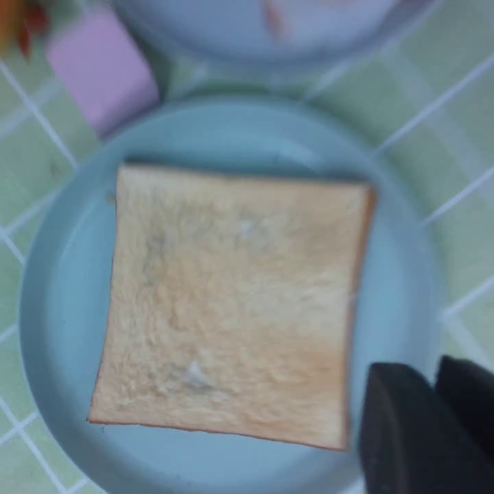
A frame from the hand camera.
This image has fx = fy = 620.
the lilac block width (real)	3.5 cm.
